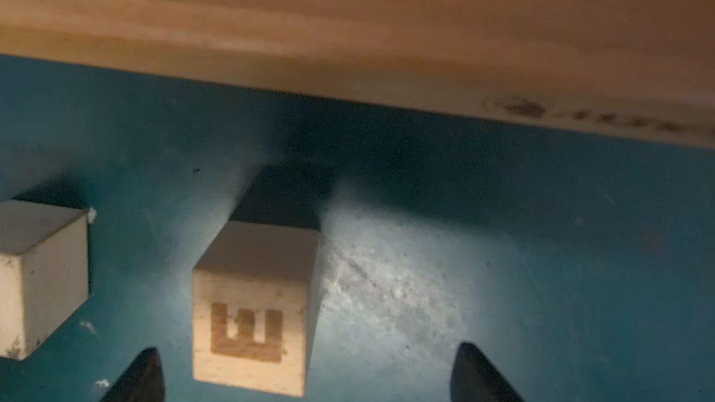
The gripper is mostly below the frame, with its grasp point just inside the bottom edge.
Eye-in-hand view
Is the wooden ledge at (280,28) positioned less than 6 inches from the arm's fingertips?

yes

